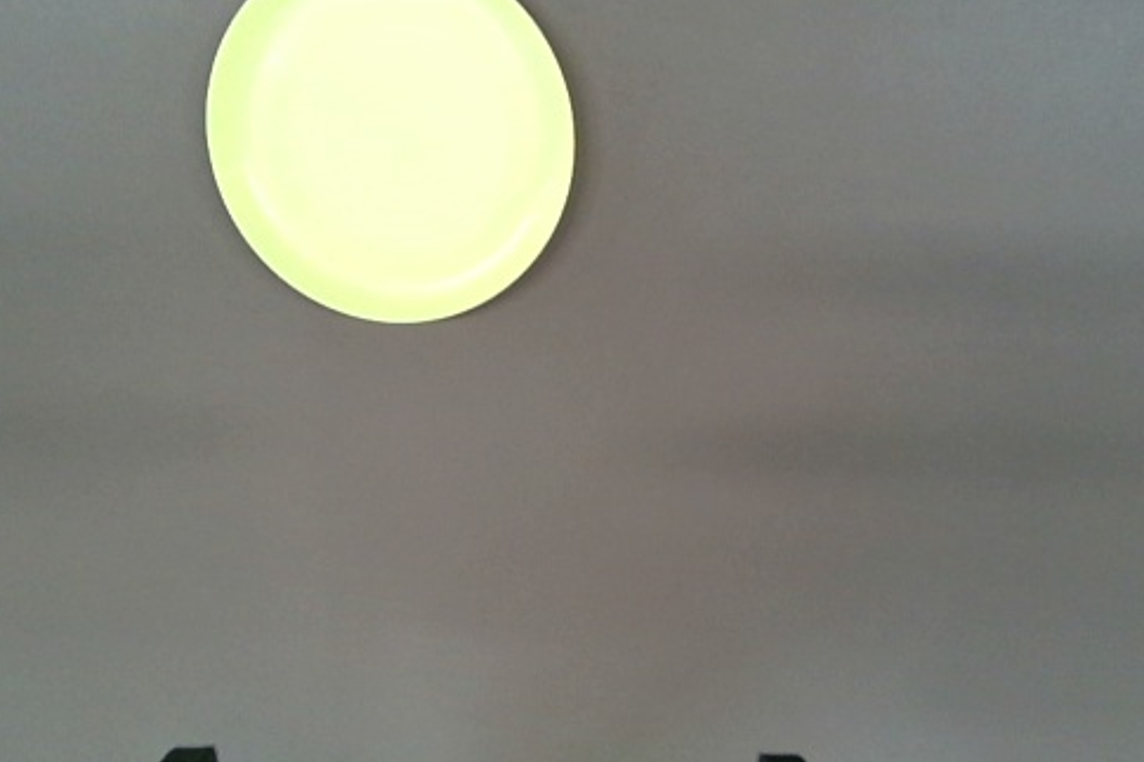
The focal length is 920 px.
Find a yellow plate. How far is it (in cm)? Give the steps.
Location: (392, 109)
Edges: (263, 258), (518, 3)
Apparent span = √((518 − 263)² + (258 − 3)²) = 361 px
Real span ≈ 18.6 cm
Distance = focal length × real span ÷ apparent span = 920 × 18.6 ÷ 361 = 47.4 cm
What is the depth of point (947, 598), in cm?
58.2
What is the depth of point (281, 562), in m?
0.574
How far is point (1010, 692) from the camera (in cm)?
61.0
